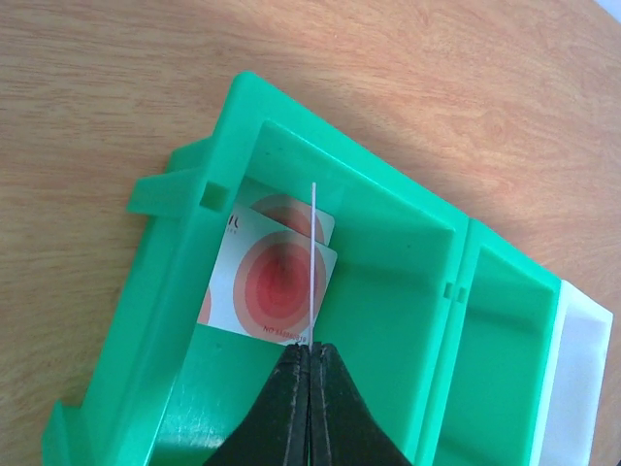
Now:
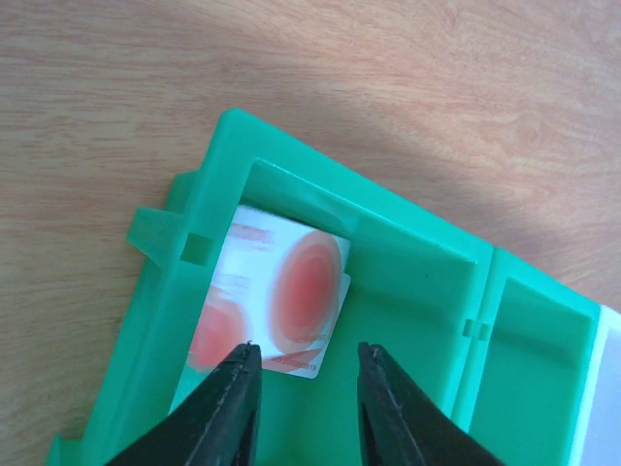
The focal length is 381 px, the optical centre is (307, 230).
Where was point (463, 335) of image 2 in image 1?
[444, 297]
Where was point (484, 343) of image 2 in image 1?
[462, 305]
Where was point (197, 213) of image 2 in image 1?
[214, 163]
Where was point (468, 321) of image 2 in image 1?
[448, 284]
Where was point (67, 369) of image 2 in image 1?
[67, 337]
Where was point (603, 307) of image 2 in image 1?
[563, 281]
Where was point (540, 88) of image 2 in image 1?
[504, 88]
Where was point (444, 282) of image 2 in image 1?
[426, 250]
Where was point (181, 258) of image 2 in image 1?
[201, 204]
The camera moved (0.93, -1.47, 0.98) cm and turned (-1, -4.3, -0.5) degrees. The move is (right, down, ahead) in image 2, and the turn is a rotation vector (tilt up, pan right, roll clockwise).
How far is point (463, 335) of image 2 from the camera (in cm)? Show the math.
Match in image 1: (444, 297)
Lens distortion: small
With the camera's turn undone = (444, 297) rotated by (1, 4.3, 0.5) degrees = (476, 293)
Shift in y = 293 - 335 = -42 px
Pixels from centre = 293 - 230 = 63 px
Depth = (focal length * move down - pixels from centre * move ahead) / shift = (381 * (-1.47) - 63 * 0.98) / (-42) = (-560.07 - 61.74) / (-42) = -621.81 / (-42) = 14.8 cm
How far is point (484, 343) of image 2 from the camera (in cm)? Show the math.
Match in image 1: (462, 305)
Lens distortion: small
With the camera's turn undone = (462, 305) rotated by (1, 4.3, 0.5) degrees = (495, 302)
Shift in y = 302 - 343 = -41 px
Pixels from centre = 302 - 230 = 72 px
Depth = (focal length * move down - pixels from centre * move ahead) / shift = (381 * (-1.47) - 72 * 0.98) / (-41) = (-560.07 - 70.56) / (-41) = -630.63 / (-41) = 15.4 cm
